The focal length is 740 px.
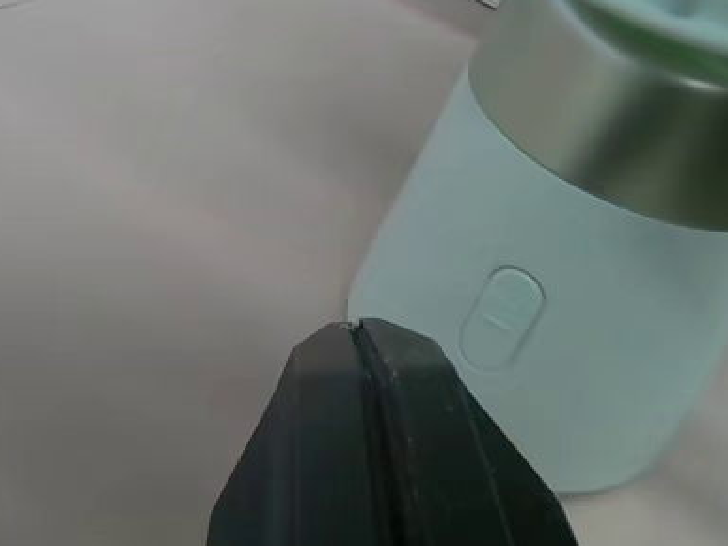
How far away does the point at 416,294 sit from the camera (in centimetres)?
15.8

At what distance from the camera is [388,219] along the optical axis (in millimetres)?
169

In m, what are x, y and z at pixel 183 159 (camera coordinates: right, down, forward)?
(-0.053, -0.033, 0.216)

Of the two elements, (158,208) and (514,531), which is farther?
(158,208)

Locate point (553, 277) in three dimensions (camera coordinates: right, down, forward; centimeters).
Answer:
(3.5, 0.1, 14.0)

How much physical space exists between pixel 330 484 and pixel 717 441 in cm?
15.3

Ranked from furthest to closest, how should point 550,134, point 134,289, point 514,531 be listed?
1. point 134,289
2. point 550,134
3. point 514,531

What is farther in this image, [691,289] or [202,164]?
[202,164]

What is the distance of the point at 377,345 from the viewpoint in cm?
8.2

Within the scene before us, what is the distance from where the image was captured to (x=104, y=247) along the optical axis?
182 millimetres

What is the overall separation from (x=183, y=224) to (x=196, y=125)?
0.05 metres

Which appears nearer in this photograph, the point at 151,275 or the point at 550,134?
the point at 550,134

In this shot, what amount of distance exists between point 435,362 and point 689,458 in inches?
5.01

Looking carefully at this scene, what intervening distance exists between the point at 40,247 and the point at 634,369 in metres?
0.14

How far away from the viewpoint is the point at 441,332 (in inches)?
6.11

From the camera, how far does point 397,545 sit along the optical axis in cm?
6.0

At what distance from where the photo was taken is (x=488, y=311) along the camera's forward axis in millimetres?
148

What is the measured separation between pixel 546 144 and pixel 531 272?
2.4 cm

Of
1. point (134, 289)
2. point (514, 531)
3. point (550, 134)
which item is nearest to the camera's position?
point (514, 531)

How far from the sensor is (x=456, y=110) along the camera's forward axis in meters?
0.15

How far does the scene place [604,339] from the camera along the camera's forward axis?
0.14 m

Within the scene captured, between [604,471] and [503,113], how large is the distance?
3.12 inches

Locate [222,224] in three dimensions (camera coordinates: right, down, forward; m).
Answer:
(-0.038, -0.013, 0.199)
